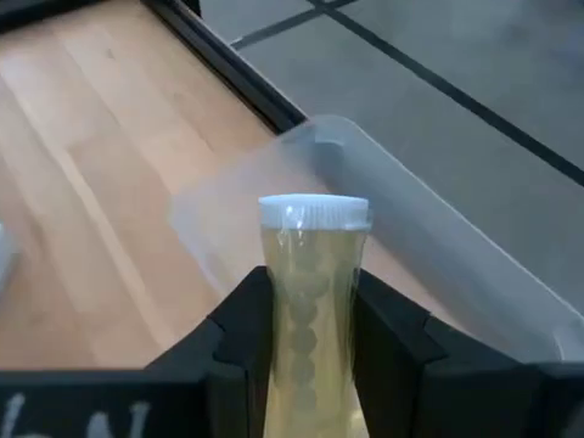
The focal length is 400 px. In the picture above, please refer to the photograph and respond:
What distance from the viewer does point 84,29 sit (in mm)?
394

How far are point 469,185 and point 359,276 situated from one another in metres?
1.40

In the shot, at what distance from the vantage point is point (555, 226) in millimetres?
1284

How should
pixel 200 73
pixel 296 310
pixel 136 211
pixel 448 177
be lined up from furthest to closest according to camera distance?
1. pixel 448 177
2. pixel 200 73
3. pixel 136 211
4. pixel 296 310

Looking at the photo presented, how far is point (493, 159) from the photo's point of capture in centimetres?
143.3

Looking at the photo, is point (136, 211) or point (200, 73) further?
point (200, 73)

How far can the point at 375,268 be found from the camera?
0.829ft

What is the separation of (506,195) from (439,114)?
41.0cm

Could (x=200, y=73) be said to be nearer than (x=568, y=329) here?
No

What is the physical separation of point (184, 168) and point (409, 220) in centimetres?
16.9

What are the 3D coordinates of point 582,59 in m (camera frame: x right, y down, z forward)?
(1.294, -0.715, 1.796)

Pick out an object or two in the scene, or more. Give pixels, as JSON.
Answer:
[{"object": "clear bin", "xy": [459, 274]}]

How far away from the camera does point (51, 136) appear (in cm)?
31.3

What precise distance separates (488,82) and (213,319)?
75.10 inches

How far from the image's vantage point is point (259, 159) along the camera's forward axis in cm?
30.7

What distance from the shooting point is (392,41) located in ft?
5.93

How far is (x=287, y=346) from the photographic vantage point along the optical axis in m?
0.10

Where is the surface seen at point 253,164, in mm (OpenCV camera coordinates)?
(-30, -42, 303)
